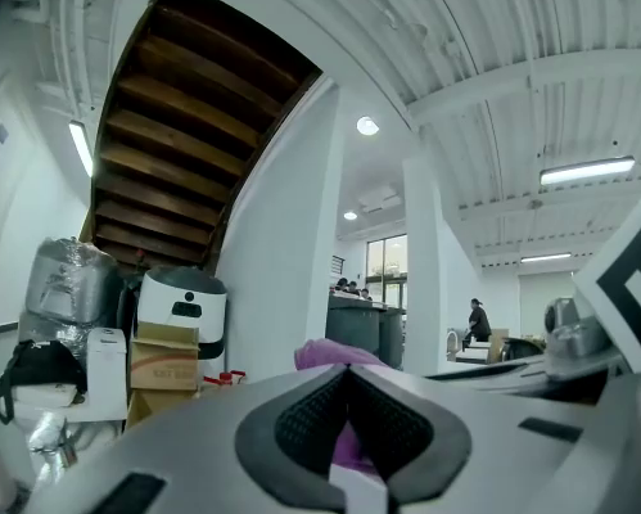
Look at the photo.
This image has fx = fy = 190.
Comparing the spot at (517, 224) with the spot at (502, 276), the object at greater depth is the spot at (502, 276).
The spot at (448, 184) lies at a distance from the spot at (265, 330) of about 2.49 m.
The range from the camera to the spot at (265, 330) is 0.89 m.
